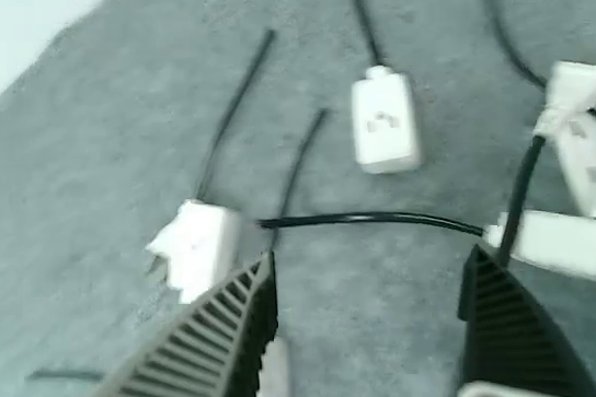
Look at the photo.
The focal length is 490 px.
Q: If paint floods the photo upward from the bottom, does the white two-prong plug stay clear of it longer than the white outlet socket?
A: No
Q: Dragging a cursor across the photo from the left edge to the right edge, which would it pass first, the white two-prong plug or the white outlet socket?
A: The white two-prong plug
Q: If a loop walks image rows from top to bottom, which of the white two-prong plug or the white outlet socket does it hit first?
A: The white outlet socket
Q: A person stands opposite the camera, facing it. Is 'reach left from the white two-prong plug' the right advice for getting the white outlet socket?
A: Yes
